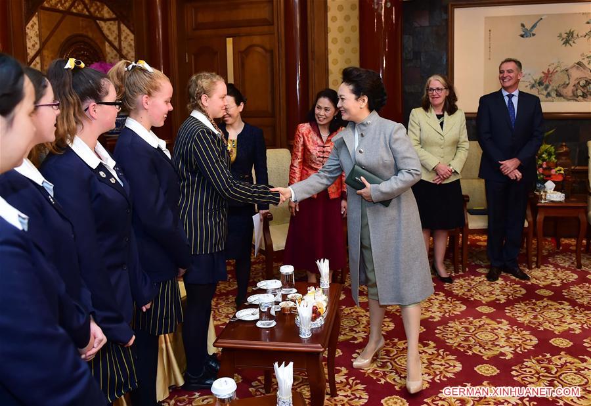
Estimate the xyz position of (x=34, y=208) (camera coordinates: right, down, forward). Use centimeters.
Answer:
(-69, 1, 149)

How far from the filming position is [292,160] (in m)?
4.52

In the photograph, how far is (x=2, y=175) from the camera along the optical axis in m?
1.48

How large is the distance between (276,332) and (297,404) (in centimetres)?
55

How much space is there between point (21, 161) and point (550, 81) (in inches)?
260

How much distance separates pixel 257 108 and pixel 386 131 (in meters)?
4.45

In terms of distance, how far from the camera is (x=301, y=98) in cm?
670

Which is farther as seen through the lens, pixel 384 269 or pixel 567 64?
pixel 567 64

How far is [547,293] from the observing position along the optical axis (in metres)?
4.77

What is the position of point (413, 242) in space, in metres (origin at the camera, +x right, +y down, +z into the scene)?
(0.64, 0.22, 3.06)

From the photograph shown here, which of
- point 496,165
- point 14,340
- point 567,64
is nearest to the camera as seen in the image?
point 14,340

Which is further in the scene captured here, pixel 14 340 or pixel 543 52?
pixel 543 52

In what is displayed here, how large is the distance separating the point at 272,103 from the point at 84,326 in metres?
5.93

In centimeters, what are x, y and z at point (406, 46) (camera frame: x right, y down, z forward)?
(132, -187, 673)

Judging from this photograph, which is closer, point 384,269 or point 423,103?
point 384,269

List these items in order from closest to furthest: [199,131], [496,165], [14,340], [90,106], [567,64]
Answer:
[14,340] < [90,106] < [199,131] < [496,165] < [567,64]

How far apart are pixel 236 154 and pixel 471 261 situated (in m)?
2.97

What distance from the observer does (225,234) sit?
3.21 m

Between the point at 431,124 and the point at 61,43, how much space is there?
22.6 ft

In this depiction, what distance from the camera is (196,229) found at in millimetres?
3033

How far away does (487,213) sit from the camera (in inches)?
212

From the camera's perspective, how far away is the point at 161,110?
2.53m

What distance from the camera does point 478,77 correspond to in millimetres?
6715
